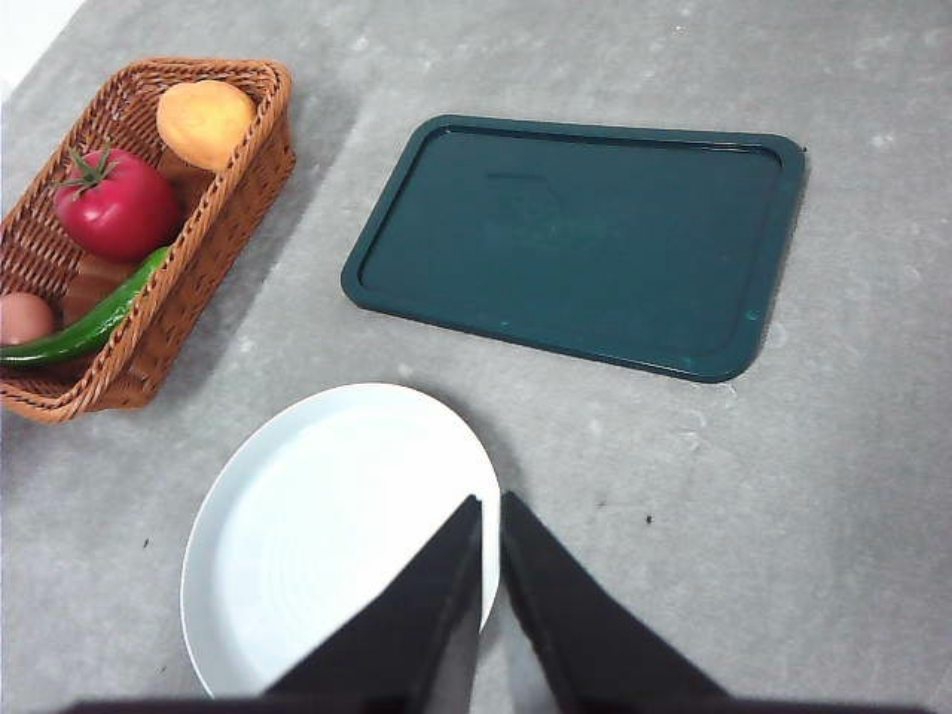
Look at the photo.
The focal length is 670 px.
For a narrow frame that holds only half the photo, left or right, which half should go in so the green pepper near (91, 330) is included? left
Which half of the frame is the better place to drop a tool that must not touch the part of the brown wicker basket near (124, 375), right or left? right
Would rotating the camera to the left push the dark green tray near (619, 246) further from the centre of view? yes
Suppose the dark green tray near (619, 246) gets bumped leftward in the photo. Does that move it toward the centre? yes
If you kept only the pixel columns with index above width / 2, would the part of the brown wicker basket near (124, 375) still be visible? no
